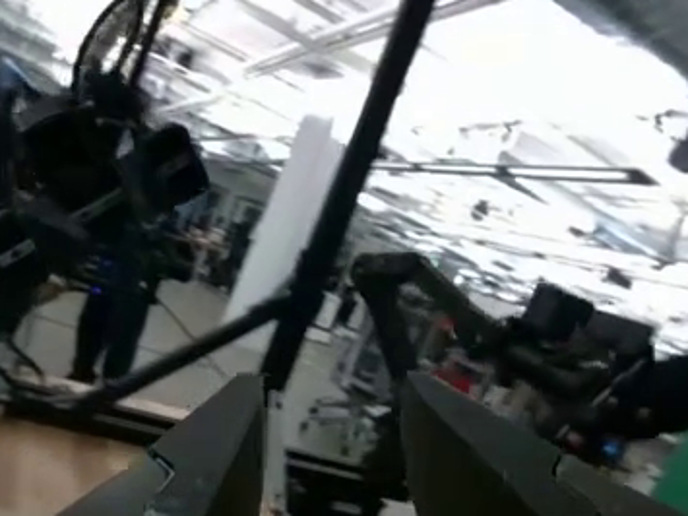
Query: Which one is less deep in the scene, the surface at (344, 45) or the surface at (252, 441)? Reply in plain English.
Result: It's the surface at (252, 441).
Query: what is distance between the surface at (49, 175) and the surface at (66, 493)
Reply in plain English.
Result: 31.0 cm or so.
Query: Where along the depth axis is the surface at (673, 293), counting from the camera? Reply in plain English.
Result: That's 494.1 cm.
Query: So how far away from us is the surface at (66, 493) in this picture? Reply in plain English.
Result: Estimated at 55.8 cm.
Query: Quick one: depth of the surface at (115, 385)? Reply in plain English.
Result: Looks like 74.7 cm.
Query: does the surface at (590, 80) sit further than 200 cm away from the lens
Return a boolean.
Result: True
